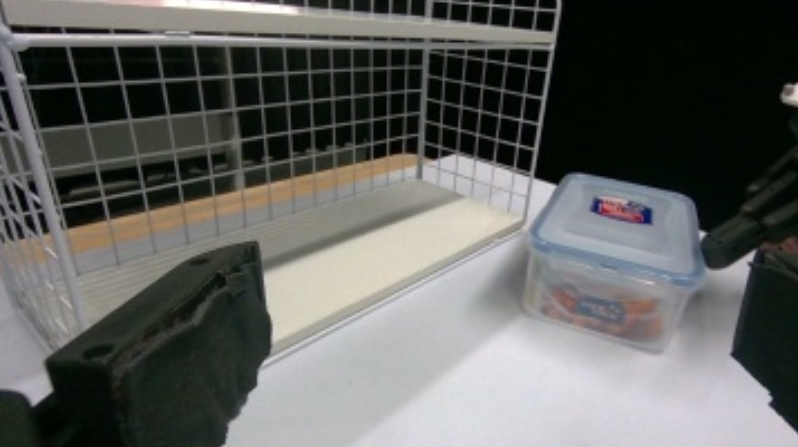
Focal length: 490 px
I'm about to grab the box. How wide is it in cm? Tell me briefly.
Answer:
Around 11.8 cm, I'd say.
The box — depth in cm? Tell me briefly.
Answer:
Roughly 33.8 cm from the viewpoint.
